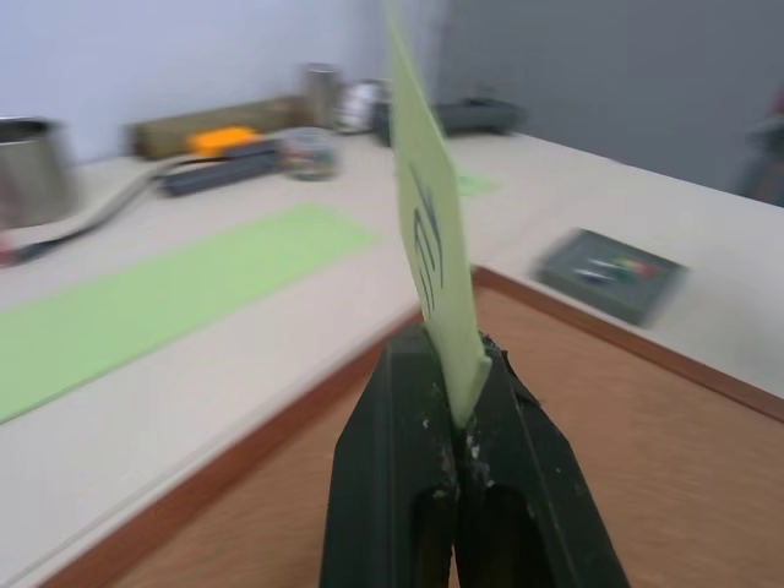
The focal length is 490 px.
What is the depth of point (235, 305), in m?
0.322
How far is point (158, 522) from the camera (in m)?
0.188
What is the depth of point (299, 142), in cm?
51.0
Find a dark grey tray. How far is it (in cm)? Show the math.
Position in the image: (606, 272)
Opposite edges: (554, 248), (663, 298)
Size in pixels = √((663 − 554)² + (298 − 248)²) = 120 px
True size ≈ 8.9 cm
Distance = focal length × true size ÷ size in pixels = 490 × 8.9 ÷ 120 = 36.3 cm
